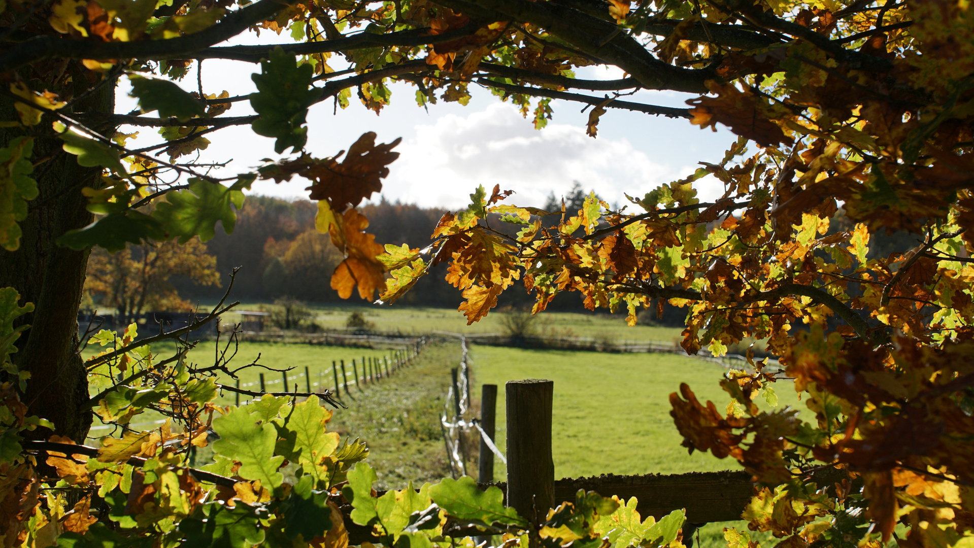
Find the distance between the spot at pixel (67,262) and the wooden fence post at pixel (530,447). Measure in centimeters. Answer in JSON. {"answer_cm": 157}
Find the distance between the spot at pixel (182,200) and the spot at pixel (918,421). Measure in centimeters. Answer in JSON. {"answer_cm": 207}
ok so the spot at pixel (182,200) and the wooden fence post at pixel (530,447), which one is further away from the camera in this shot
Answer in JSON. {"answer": "wooden fence post at pixel (530,447)"}
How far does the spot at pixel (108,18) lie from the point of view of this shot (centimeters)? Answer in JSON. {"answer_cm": 167}
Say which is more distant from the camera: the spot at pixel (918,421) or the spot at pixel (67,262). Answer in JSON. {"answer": "spot at pixel (67,262)"}
